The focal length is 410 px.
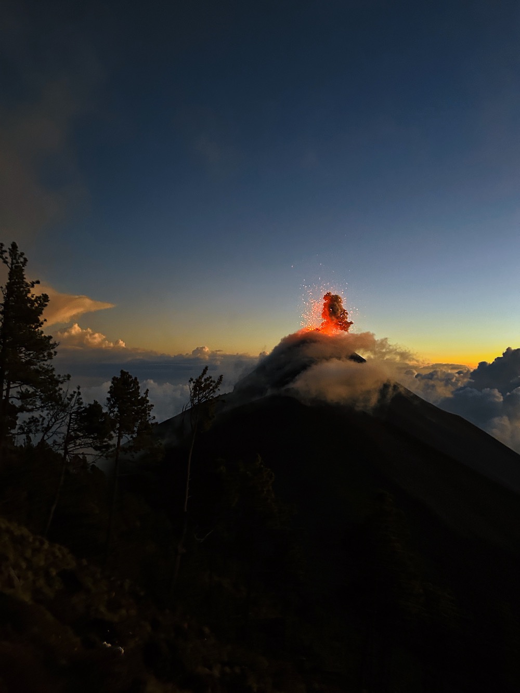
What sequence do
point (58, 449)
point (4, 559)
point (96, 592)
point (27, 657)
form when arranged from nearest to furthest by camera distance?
1. point (27, 657)
2. point (4, 559)
3. point (96, 592)
4. point (58, 449)

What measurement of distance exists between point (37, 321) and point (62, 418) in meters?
8.76

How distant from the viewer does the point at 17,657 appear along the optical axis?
308 inches

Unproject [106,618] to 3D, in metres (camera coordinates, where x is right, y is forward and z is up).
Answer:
(-4.94, 13.34, -8.78)

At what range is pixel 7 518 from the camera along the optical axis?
25.3 m

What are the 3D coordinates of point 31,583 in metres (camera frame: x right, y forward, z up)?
(-7.30, 13.24, -7.59)

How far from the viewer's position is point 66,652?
890cm

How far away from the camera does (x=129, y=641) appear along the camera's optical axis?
12828 millimetres

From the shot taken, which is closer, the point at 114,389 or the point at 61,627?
the point at 61,627

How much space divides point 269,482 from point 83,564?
2236cm

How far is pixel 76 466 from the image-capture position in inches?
1244

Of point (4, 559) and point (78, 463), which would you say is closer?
point (4, 559)

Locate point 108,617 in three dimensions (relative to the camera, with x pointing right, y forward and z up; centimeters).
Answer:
(-495, 1352, -886)

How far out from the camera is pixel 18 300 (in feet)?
82.5

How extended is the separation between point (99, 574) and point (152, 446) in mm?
12744

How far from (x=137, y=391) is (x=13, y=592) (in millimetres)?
23360

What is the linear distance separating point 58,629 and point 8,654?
282cm

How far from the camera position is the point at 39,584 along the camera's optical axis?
1366cm

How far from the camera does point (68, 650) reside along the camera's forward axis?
9.08 metres

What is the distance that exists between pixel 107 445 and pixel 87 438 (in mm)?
1570

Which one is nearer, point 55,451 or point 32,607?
point 32,607

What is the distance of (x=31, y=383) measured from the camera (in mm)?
25172

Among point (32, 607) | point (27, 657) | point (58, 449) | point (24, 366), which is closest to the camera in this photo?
point (27, 657)
